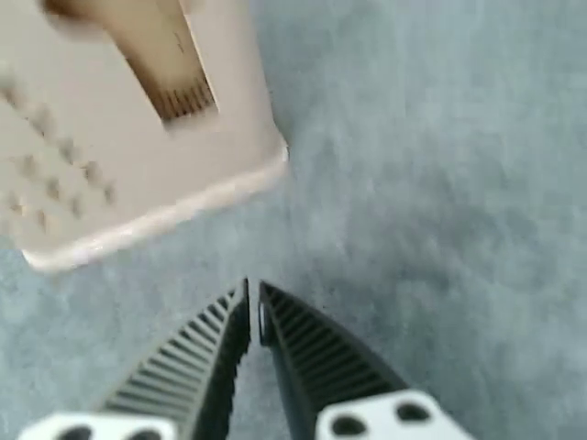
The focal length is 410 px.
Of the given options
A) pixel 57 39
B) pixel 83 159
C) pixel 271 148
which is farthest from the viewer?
pixel 271 148

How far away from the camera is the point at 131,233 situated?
0.627 feet

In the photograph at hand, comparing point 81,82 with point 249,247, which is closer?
point 81,82

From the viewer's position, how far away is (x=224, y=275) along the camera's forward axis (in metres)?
0.18

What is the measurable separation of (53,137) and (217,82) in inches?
2.23

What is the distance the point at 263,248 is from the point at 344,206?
0.04 meters

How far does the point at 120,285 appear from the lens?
191mm

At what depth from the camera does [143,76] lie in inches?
5.24

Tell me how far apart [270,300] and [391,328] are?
67 millimetres

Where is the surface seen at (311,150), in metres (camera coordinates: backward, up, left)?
(-0.208, 0.037, -0.010)

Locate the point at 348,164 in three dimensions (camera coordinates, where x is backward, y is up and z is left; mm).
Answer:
(-201, 29, -28)

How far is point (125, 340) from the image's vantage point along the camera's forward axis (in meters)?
0.18

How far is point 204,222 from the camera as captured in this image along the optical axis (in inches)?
7.80

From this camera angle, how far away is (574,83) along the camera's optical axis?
19.9 cm

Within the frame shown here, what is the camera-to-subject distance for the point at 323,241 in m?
0.18

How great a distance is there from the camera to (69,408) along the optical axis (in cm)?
16.9

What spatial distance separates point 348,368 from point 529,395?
9.6cm

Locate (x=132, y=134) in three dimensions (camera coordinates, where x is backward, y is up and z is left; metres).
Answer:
(-0.147, 0.032, 0.057)

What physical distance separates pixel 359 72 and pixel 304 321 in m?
0.17

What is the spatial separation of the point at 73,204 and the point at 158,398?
0.358 feet

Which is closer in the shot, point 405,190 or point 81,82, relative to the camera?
point 81,82

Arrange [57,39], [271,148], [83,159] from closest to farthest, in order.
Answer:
[57,39] < [83,159] < [271,148]

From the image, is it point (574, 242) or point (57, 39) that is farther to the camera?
point (574, 242)
